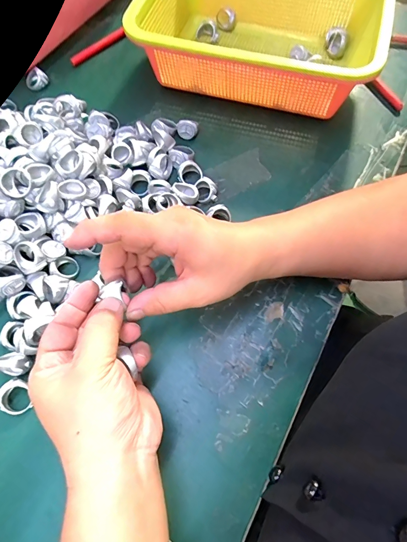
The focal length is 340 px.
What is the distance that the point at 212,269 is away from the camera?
0.750 ft

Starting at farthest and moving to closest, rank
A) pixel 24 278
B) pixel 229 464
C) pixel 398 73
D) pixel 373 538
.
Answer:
pixel 398 73 > pixel 24 278 > pixel 229 464 > pixel 373 538

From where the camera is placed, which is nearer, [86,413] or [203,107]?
[86,413]

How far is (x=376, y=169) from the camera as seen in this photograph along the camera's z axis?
1.183ft

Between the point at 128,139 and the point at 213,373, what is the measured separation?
0.800 ft

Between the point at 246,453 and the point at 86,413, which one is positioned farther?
the point at 246,453

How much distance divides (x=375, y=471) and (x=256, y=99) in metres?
0.369

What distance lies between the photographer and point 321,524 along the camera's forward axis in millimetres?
152

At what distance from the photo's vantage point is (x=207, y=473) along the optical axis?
0.246 meters

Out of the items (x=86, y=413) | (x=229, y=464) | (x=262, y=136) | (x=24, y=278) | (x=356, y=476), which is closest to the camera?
(x=356, y=476)

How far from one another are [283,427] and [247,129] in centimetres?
31.0

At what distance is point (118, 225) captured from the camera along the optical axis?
0.208 meters

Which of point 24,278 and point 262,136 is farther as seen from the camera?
point 262,136

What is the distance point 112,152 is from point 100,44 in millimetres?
198

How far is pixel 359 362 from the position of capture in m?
0.210

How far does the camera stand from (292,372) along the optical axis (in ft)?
0.898

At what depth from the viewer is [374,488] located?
0.146m

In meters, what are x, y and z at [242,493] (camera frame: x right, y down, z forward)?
(0.028, 0.157, 0.239)

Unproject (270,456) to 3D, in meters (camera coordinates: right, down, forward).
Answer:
(0.049, 0.136, 0.249)

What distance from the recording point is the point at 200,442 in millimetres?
254

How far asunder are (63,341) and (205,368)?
0.371 ft

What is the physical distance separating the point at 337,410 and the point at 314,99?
0.310 meters

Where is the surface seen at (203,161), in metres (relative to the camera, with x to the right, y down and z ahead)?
(0.000, -0.120, 0.370)
